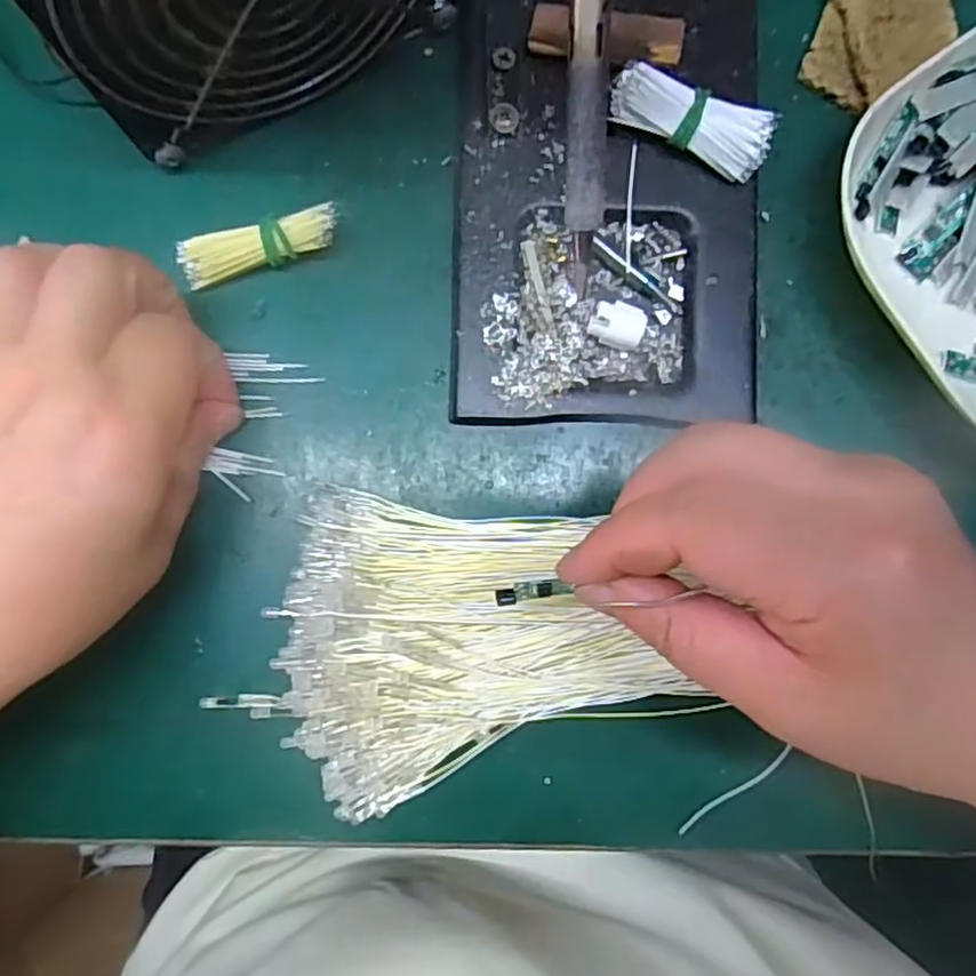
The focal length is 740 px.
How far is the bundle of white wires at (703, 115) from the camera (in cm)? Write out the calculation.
Opposite edges: (610, 92), (767, 153)
True size: about 5.4 cm
Size in the image = sqrt((767 - 610)^2 + (153 - 92)^2) = 168 px
Distance from the camera = focal length * true size / size in the image = 740 * 5.4 / 168 = 23.8 cm
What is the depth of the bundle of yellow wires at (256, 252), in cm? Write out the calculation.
Opposite edges: (181, 268), (337, 220)
True size: about 5.4 cm
Size in the image = sqrt((337 - 181)^2 + (268 - 220)^2) = 163 px
Distance from the camera = focal length * true size / size in the image = 740 * 5.4 / 163 = 24.5 cm
